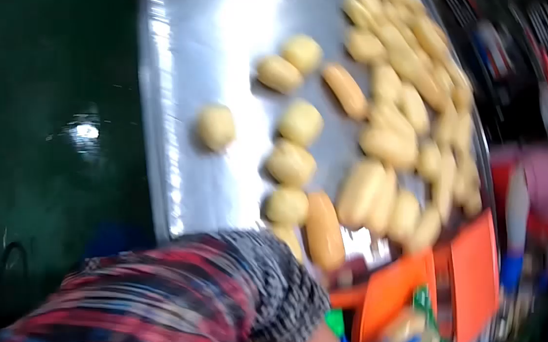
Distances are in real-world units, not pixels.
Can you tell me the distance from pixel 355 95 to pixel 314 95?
0.103 meters

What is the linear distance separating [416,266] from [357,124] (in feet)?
1.147

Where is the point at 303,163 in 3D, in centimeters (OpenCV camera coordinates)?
(5.8, -1.4, 58.4)

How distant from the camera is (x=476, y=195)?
79.9cm

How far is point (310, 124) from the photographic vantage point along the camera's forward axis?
614 mm

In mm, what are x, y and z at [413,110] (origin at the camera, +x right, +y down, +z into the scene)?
(379, -154, 732)

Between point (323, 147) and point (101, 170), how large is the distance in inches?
42.16

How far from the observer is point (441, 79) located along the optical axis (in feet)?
2.758

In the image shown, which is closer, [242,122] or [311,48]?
[311,48]

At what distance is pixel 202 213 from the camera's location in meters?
0.538

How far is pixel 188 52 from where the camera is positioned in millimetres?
624

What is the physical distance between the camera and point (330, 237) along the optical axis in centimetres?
57.9

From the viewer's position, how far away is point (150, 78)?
1.759 feet

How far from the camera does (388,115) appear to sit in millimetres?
667

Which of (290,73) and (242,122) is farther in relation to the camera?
(242,122)

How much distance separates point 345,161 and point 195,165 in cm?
33.5

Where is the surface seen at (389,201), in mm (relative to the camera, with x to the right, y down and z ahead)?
(261, 66, 639)

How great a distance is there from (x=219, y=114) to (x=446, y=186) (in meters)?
0.654

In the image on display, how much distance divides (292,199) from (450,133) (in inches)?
22.52

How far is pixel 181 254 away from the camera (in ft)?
0.721
